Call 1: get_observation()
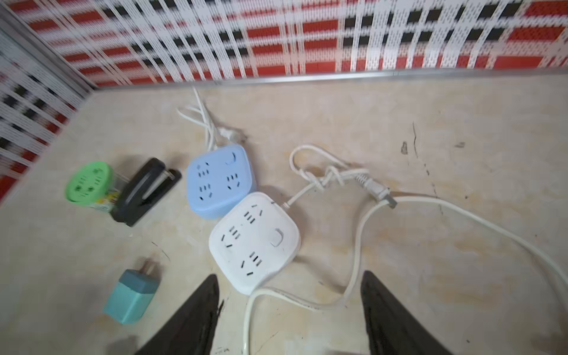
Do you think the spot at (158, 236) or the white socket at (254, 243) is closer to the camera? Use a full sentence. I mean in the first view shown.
Between the spot at (158, 236) and the white socket at (254, 243), the lens is nearest to the white socket at (254, 243).

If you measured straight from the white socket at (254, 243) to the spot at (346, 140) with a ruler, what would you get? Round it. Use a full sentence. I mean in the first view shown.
The Euclidean distance from the white socket at (254, 243) to the spot at (346, 140) measures 21 cm.

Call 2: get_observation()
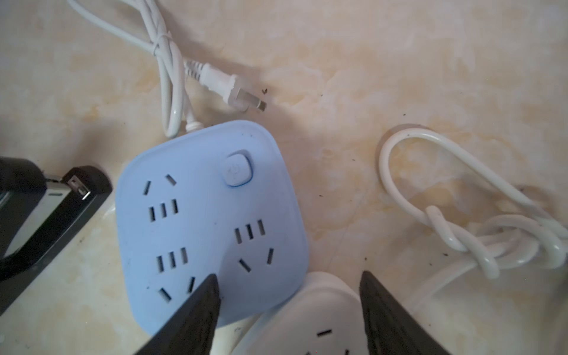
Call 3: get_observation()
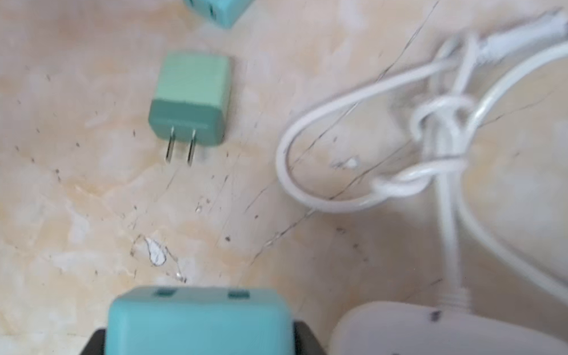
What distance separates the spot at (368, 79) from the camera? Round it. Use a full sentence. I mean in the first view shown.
Looking through the camera, the spot at (368, 79) is about 39 cm away.

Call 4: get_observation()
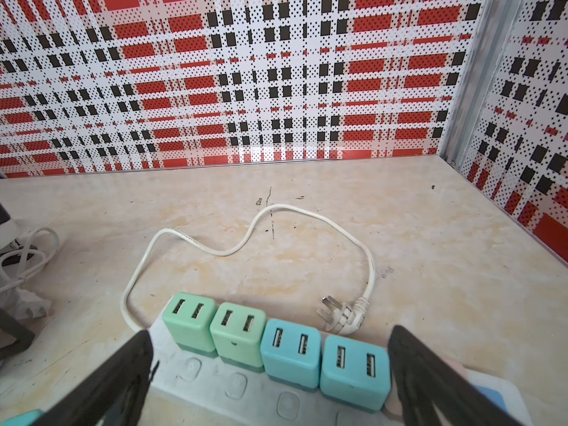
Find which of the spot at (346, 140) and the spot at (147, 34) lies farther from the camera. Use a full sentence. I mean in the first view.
Between the spot at (346, 140) and the spot at (147, 34), the more distant from the lens is the spot at (147, 34).

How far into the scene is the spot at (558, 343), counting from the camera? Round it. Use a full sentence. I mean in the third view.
Seen from the camera, the spot at (558, 343) lies at a depth of 18 cm.

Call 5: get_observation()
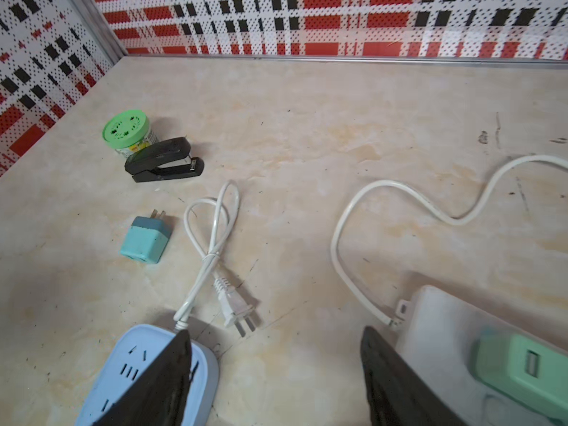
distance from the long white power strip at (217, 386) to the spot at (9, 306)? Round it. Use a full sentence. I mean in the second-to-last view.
The straight-line distance between the long white power strip at (217, 386) and the spot at (9, 306) is 29 cm.

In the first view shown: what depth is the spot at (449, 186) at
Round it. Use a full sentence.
The estimated depth of the spot at (449, 186) from the camera is 27 cm.

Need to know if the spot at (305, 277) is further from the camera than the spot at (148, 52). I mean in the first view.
no

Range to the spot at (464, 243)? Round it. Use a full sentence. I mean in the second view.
Along the camera's viewing axis, the spot at (464, 243) is 11 cm out.

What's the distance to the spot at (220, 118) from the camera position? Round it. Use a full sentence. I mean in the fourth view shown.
Seen from the camera, the spot at (220, 118) lies at a depth of 57 cm.

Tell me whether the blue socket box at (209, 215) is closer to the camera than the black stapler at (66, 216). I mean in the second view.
yes

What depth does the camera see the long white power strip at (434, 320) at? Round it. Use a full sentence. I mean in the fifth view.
The long white power strip at (434, 320) lies at roughly 20 cm from the camera.

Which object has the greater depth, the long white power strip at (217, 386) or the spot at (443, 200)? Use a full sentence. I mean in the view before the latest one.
Of the long white power strip at (217, 386) and the spot at (443, 200), the more distant from the viewpoint is the spot at (443, 200).

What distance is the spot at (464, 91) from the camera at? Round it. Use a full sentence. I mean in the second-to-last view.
The camera is separated from the spot at (464, 91) by 50 cm.

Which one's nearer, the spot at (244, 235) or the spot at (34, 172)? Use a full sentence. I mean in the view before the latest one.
Of the spot at (244, 235) and the spot at (34, 172), the lower depth value goes to the spot at (244, 235).

